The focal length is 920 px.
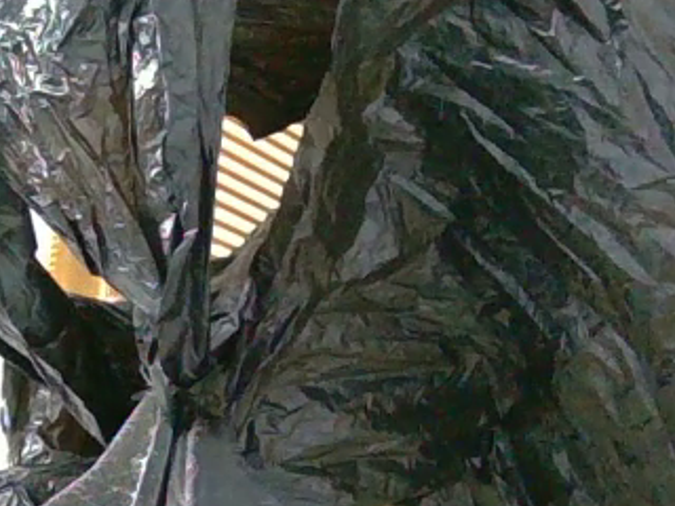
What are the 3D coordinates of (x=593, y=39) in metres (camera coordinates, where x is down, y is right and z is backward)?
(-0.042, 0.050, -0.193)

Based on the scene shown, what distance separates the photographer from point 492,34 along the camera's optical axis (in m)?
0.19

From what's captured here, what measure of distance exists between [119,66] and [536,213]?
105mm

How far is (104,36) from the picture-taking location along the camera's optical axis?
0.432 feet

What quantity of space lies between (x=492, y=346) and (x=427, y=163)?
4.6 cm

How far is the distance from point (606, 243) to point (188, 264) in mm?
108

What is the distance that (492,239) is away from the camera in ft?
0.68

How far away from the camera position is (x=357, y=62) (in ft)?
0.60

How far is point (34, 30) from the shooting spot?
0.13 metres

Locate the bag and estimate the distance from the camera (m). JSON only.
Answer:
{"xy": [574, 220], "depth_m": 0.204}

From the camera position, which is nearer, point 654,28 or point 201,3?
point 201,3

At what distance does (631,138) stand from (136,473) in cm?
13.8

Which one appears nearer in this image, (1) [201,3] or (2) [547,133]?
(1) [201,3]

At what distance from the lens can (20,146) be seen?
134 mm

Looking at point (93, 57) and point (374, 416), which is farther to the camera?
point (374, 416)

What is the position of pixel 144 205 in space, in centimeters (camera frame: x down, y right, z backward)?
(-0.7, -2.8, -13.1)

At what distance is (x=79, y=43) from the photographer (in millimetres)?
130

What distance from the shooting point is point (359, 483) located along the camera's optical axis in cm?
19.8
